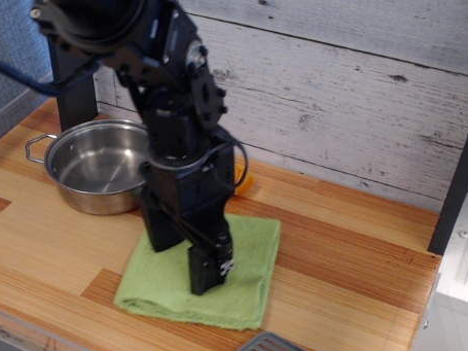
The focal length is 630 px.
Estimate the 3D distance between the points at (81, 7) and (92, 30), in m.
0.011
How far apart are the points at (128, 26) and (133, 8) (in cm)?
0.8
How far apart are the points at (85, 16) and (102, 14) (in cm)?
1.2
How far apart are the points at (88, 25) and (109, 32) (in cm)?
1.0
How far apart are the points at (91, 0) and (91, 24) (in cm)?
2.3
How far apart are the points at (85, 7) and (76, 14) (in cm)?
1.4
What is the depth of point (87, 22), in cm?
26.7
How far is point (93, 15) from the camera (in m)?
0.265
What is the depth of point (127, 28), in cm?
26.8
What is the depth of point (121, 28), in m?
0.266
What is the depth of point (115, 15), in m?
0.257
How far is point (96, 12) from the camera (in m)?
0.259
